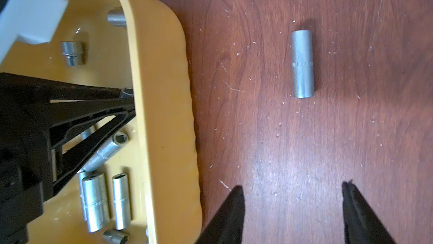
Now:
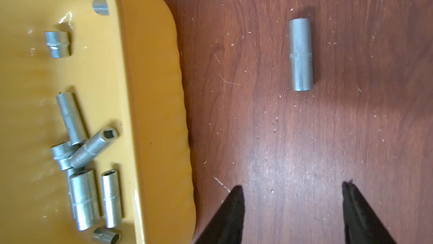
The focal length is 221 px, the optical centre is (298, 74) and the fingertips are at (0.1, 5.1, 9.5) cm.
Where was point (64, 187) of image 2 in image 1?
[76, 189]
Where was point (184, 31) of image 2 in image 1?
[193, 41]
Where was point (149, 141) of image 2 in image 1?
[161, 145]
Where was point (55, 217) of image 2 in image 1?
[66, 219]
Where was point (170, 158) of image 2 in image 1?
[179, 162]
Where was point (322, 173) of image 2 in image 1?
[323, 176]
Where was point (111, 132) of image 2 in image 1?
[122, 137]
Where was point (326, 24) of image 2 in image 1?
[327, 35]
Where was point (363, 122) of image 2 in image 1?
[362, 127]
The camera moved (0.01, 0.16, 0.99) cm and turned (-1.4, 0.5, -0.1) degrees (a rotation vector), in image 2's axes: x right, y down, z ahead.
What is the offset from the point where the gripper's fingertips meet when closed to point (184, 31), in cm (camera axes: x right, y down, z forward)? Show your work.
In image 1: (193, 41)
Lens distortion: small
Without the rotation = (193, 41) rotated by (1.4, -0.5, 0.1) degrees = (190, 35)
Shift in x = 190 − 184 = 6 px, too small to triangulate
Depth by eye ≈ 18.7 cm
Right of the camera ≈ -9.6 cm
Down from the camera ≈ -3.4 cm
From the fingertips = (right, down, depth) − fingertips = (-9.6, -3.4, 18.7) − (0.1, 5.1, 9.5) = (-9.7, -8.5, 9.2) cm
Would the fingertips close on that exact spot? no
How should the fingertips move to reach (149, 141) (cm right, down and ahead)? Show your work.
In image 1: (161, 145)
Lens distortion: small
Without the rotation = (161, 145) rotated by (1.4, -0.5, 0.1) degrees = (159, 139)
Shift in x = 159 − 149 = 10 px
Pixels from centre = 159 − 298 = -139 px
Depth = (focal length × move right − pixels from centre × move ahead) ÷ shift = (221 × 0.01 − (-139) × 0.99) ÷ 10 = (2.21 − (-137.61)) ÷ 10 = 139.82 ÷ 10 = 14.0 cm
Right of the camera ≈ -9.4 cm
Down from the camera ≈ 4.0 cm
From the fingertips = (right, down, depth) − fingertips = (-9.4, 4.0, 14.0) − (0.1, 5.1, 9.5) = (-9.5, -1.1, 4.5) cm
Would the fingertips close on that exact spot? no
